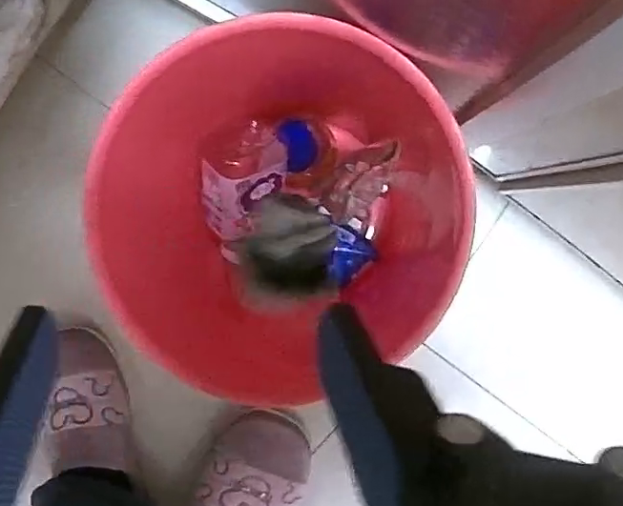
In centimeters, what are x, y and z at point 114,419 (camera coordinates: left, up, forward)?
(17.2, -15.9, 49.1)

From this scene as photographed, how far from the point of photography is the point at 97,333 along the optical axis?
0.528m

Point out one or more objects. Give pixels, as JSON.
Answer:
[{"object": "grey cloth wad", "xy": [286, 248]}]

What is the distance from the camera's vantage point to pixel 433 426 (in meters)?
0.088

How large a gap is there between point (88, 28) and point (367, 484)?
0.496 metres

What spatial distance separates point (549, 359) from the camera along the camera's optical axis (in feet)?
1.904

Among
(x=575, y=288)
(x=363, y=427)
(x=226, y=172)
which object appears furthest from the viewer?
(x=575, y=288)

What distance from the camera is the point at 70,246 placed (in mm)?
513

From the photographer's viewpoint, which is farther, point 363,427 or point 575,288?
point 575,288

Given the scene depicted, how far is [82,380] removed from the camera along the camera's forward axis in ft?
1.602

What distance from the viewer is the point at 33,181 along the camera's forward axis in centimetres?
49.4

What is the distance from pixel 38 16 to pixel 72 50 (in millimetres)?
76

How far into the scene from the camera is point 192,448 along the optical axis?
1.839 feet

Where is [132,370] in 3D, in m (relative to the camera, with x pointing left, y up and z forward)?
(0.173, -0.121, 0.544)

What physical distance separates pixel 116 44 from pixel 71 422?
35.1cm

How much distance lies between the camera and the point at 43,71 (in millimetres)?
469

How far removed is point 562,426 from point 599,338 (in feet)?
0.348
